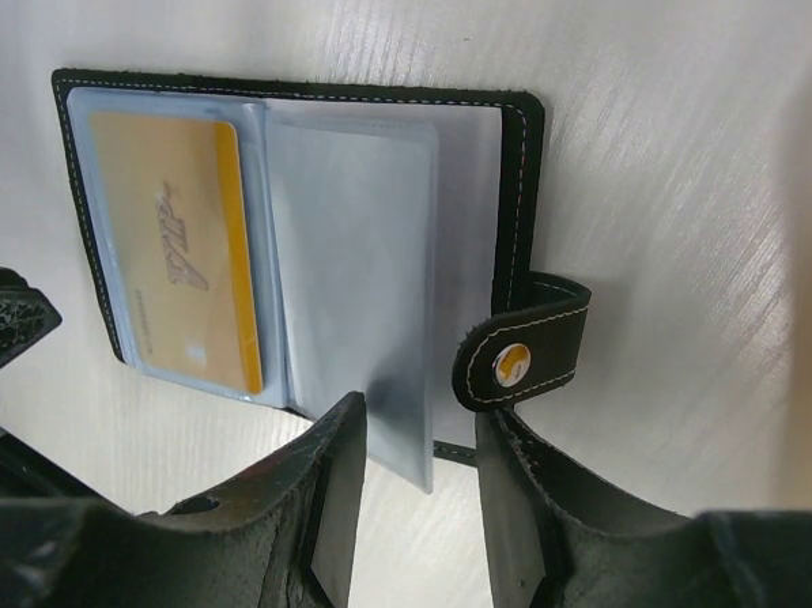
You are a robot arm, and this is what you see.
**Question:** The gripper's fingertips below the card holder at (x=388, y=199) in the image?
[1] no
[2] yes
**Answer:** 2

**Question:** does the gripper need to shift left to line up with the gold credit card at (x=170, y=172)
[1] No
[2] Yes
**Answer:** 2

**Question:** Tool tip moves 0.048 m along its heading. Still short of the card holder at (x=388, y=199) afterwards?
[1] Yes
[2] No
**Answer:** 2

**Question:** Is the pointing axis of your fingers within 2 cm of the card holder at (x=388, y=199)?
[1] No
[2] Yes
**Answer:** 1

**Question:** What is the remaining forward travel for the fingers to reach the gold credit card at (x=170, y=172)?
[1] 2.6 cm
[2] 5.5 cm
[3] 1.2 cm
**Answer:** 2

